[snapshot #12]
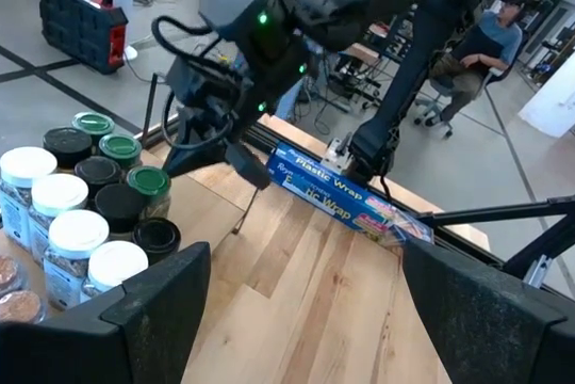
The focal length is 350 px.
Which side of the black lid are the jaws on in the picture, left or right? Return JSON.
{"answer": "right"}
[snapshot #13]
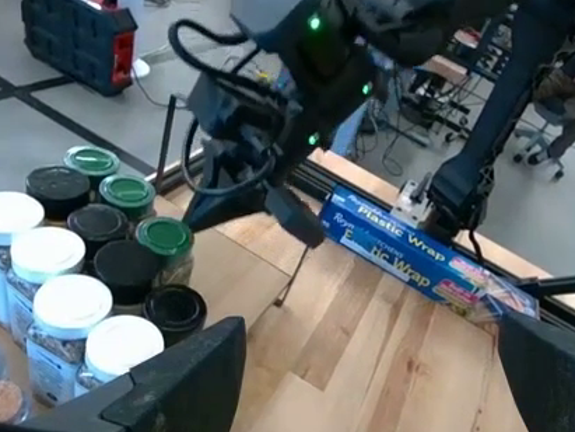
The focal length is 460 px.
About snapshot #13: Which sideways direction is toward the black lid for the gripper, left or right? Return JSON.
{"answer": "left"}
